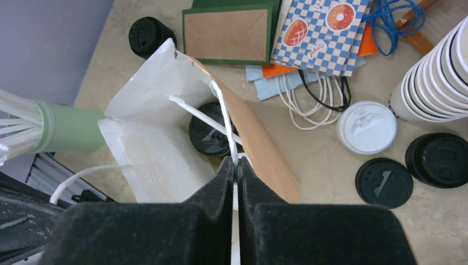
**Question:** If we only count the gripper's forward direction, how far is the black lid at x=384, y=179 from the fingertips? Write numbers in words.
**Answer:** One hundred sixteen millimetres

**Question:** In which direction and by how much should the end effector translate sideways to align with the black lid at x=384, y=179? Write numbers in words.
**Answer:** Two hundred fifty-three millimetres right

